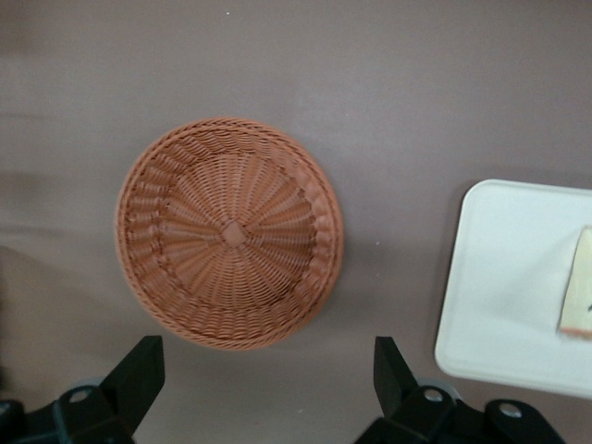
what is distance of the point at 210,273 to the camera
Approximately 503 mm.
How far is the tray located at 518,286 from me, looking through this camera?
Approximately 468 mm.
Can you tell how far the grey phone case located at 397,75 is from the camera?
I can't spot any grey phone case.
